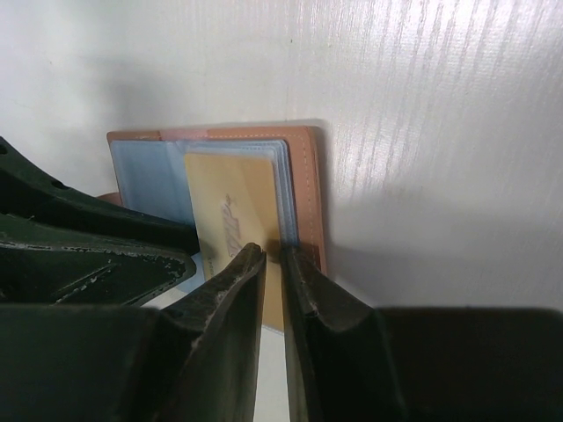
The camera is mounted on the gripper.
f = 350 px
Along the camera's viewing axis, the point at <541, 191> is 9.6 cm out.
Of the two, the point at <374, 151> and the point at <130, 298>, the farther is the point at <130, 298>.
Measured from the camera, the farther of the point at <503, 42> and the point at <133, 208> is the point at <133, 208>.
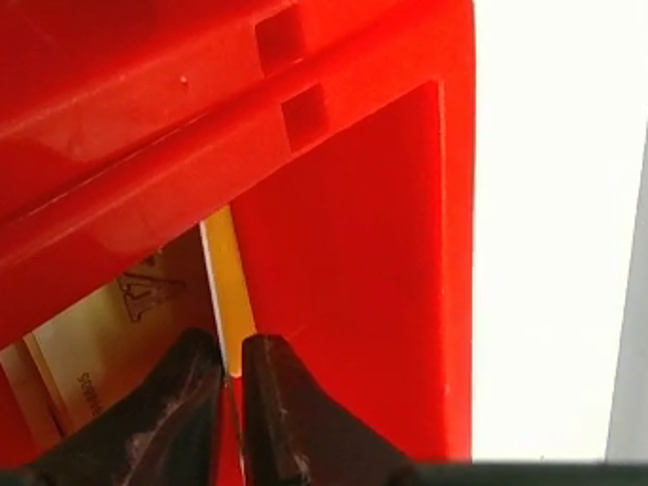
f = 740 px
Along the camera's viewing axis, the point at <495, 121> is 27.6 cm out.
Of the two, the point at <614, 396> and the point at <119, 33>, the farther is the point at <614, 396>.
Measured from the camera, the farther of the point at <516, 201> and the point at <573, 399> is the point at <573, 399>.
